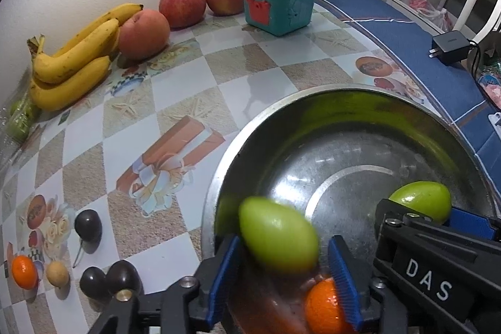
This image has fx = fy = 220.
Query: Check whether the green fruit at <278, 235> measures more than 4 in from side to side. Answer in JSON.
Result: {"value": false}
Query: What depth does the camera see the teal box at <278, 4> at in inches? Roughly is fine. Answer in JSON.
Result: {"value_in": 8}
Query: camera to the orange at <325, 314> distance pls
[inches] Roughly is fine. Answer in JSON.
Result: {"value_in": 4}
